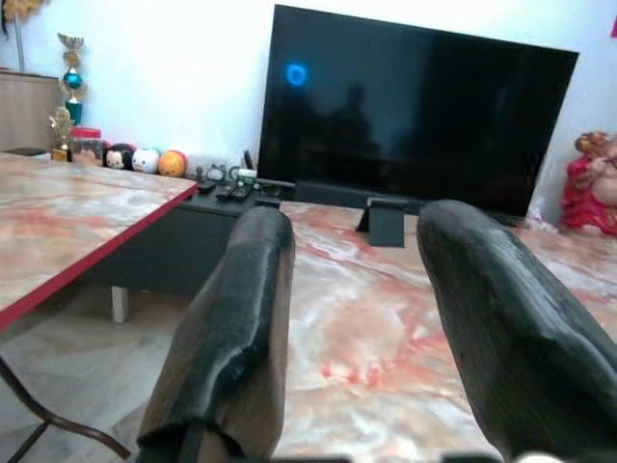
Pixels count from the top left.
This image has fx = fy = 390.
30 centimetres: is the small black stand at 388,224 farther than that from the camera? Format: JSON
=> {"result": true}
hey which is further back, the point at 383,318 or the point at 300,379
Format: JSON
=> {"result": "point at 383,318"}
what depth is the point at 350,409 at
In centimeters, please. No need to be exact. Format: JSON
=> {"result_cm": 30}
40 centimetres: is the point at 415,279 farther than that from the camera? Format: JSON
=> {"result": true}
